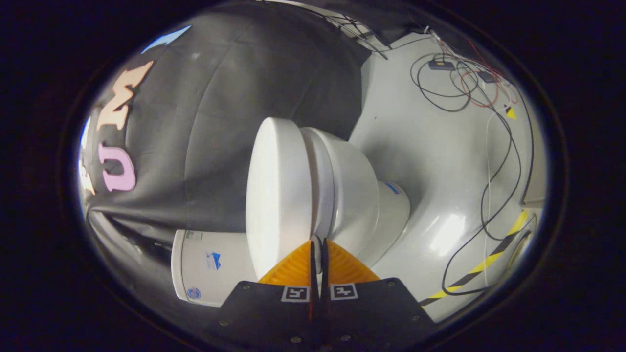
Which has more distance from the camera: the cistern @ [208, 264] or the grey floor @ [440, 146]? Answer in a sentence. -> Out of the grey floor @ [440, 146] and the cistern @ [208, 264], the one further from the camera is the grey floor.
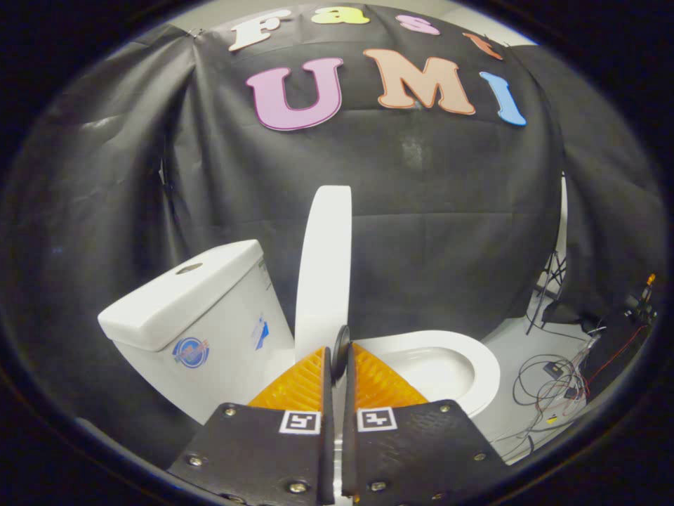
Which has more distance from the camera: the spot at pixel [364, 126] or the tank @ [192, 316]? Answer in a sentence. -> Out of the tank @ [192, 316] and the spot at pixel [364, 126], the one further from the camera is the spot at pixel [364, 126].
